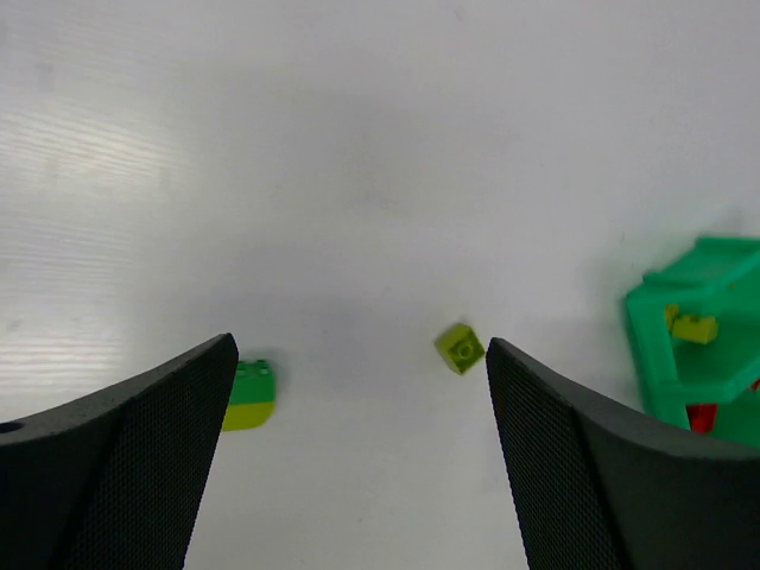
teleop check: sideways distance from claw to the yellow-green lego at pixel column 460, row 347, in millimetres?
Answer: Roughly 75 mm to the right.
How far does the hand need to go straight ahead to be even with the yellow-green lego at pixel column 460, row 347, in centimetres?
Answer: 14 cm more.
